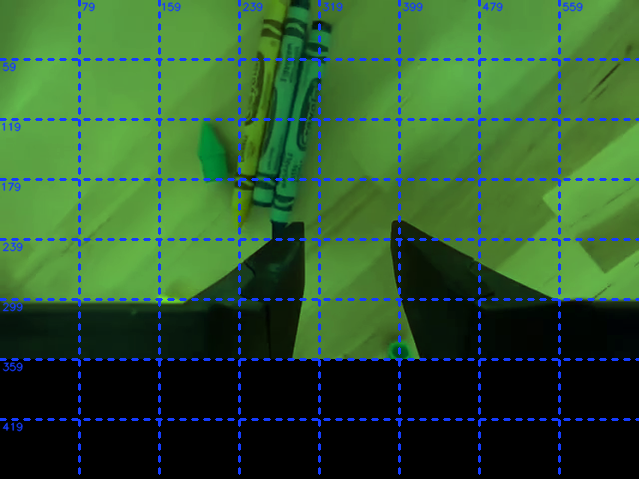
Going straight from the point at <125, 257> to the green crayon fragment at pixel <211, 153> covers 2.6 inches.
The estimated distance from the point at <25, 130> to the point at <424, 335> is 7.0 inches.
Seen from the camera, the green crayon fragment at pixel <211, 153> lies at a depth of 5.2 inches.
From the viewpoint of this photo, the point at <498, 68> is 5.1 inches away.
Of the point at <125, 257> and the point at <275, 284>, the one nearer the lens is the point at <275, 284>.
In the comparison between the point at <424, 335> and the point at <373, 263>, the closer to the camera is the point at <424, 335>.
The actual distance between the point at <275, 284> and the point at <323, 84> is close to 3.7 inches.
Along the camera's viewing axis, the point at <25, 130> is 5.5 inches out.
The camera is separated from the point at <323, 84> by 5.3 inches.
